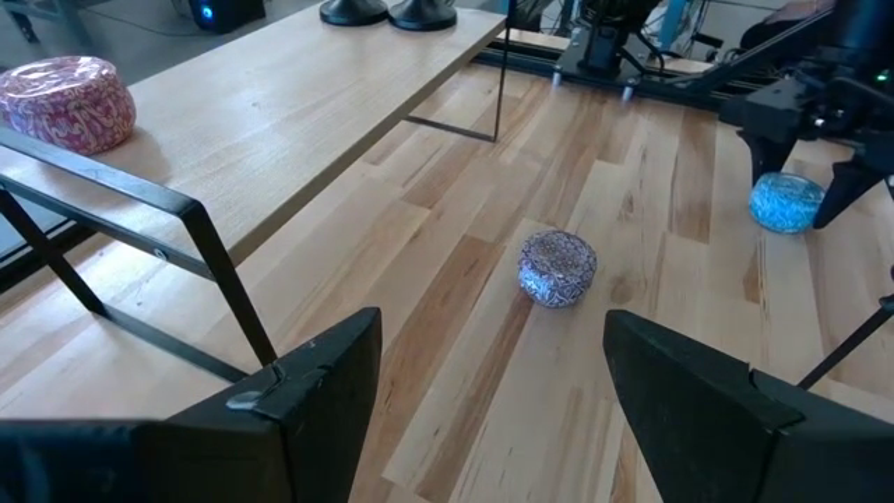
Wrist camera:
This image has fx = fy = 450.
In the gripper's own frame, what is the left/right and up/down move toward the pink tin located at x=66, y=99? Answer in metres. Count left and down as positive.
0.218, -0.052
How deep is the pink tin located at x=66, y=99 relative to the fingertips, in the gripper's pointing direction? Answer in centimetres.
15.9
